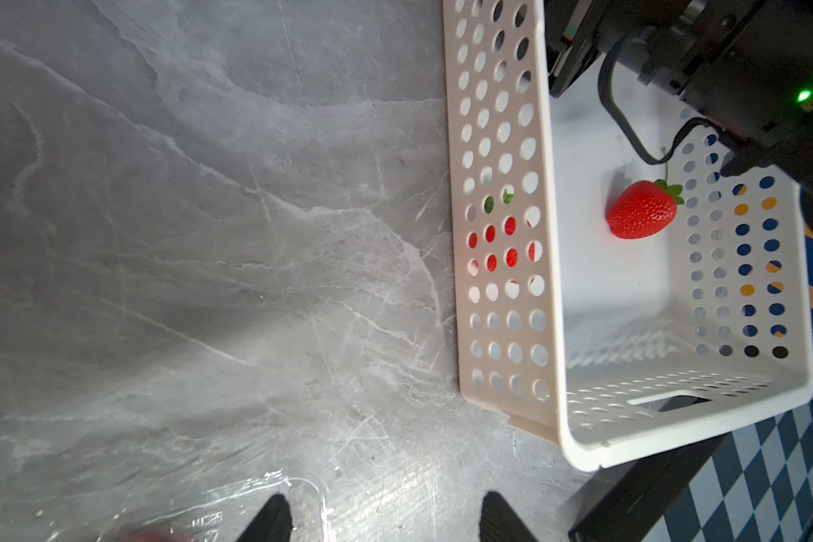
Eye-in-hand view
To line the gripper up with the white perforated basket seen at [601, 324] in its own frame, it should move 16.6 cm to the right and 4.6 cm down.
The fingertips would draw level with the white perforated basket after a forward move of 18.2 cm.
